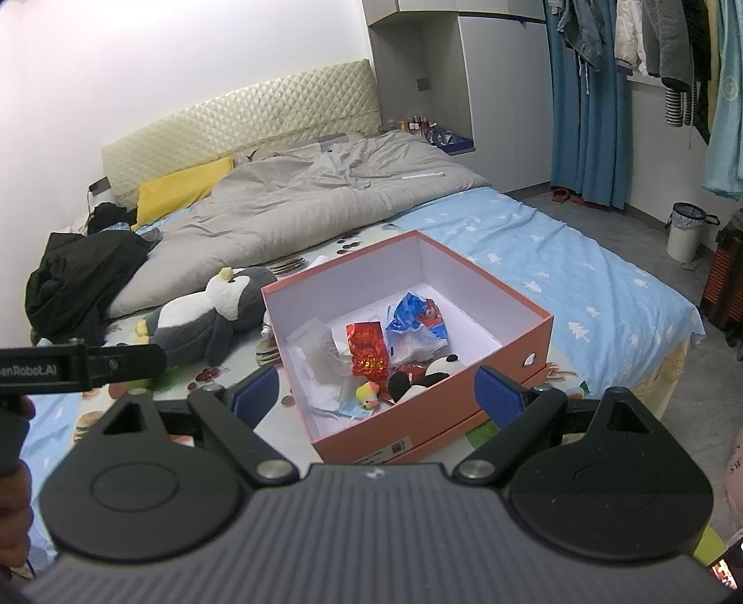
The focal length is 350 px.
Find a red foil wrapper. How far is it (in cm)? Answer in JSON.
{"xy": [370, 357], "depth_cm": 48.6}
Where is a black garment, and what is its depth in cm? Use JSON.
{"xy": [81, 273], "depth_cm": 71.9}
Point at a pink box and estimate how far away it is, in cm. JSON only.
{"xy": [493, 325], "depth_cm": 51.0}
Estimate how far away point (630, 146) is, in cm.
167.4
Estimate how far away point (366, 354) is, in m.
0.491
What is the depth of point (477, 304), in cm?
53.2
